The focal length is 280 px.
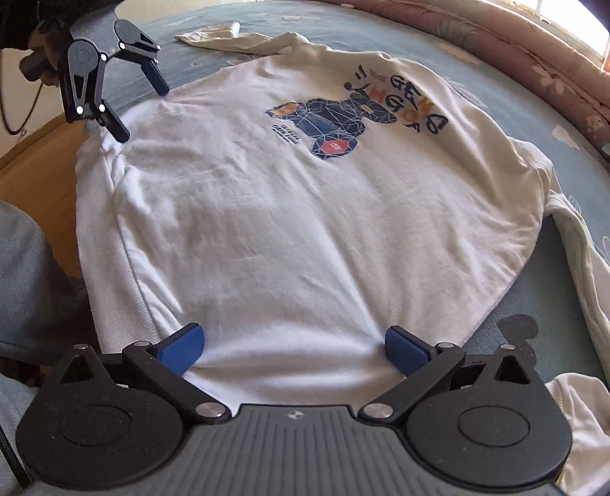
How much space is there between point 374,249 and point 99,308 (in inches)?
7.37

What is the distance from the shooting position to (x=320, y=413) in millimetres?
57

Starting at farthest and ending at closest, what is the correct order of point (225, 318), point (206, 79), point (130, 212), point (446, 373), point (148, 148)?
point (206, 79)
point (148, 148)
point (130, 212)
point (225, 318)
point (446, 373)

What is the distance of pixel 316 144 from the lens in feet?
0.758

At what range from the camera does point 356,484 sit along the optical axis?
0.121 feet

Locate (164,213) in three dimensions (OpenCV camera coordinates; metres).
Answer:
(-0.097, -0.036, 0.190)

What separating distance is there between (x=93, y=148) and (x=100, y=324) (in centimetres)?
22.8

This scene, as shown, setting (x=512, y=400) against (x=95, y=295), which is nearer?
(x=512, y=400)

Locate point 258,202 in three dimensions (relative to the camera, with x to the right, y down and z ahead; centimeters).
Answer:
(-2.7, -4.2, 19.4)

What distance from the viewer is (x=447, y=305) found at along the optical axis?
6.22 inches

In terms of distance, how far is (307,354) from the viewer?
0.477ft

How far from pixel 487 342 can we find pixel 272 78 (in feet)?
1.202

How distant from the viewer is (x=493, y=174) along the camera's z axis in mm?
206

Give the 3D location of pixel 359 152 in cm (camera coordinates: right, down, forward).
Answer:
(5.3, -9.5, 22.7)

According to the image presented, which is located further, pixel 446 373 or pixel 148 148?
pixel 148 148

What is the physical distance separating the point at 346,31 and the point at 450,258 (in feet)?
2.032

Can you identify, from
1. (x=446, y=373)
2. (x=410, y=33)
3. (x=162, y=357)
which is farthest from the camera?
(x=410, y=33)

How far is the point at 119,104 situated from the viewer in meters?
0.307

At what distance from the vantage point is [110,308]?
0.154 meters

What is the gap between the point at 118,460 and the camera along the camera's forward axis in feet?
0.116

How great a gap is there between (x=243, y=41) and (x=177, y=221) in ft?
1.281

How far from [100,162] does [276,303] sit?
244 millimetres
